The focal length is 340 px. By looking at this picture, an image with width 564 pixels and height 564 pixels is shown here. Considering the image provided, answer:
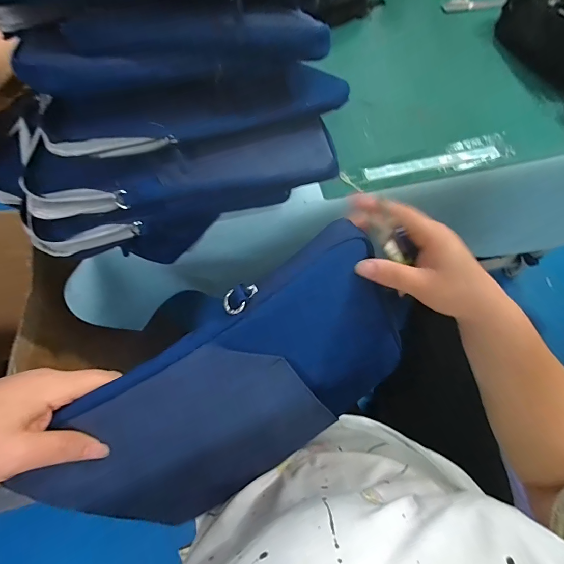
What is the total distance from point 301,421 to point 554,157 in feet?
1.946

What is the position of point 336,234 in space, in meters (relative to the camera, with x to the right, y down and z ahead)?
(0.042, -0.036, 0.250)

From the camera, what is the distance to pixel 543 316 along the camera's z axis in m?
1.235

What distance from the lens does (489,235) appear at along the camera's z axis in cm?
80.5

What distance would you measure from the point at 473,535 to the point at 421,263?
194mm

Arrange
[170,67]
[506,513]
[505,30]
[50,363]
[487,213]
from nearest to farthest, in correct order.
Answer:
1. [506,513]
2. [170,67]
3. [50,363]
4. [505,30]
5. [487,213]

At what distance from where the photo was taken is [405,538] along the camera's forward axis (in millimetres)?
232

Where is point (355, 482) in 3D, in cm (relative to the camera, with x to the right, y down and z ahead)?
(7.4, 19.9, 34.1)

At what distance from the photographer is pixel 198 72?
13.26 inches

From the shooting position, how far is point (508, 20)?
59.8 cm

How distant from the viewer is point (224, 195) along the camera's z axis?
1.329 ft

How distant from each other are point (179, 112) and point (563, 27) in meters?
0.631

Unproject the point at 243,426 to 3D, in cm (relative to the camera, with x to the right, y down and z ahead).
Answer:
(-3.4, 13.4, 32.5)

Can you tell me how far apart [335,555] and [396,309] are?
227mm

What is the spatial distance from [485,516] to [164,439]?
24.9cm

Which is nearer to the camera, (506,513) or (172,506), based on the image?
(506,513)

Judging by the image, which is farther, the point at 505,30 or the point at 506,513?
the point at 505,30

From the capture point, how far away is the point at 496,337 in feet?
0.952

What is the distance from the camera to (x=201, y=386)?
0.266m

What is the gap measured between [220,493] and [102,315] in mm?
367

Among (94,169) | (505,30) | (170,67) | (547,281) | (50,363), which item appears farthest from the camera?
(547,281)

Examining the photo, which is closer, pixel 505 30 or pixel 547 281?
pixel 505 30

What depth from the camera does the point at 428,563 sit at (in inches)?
8.67
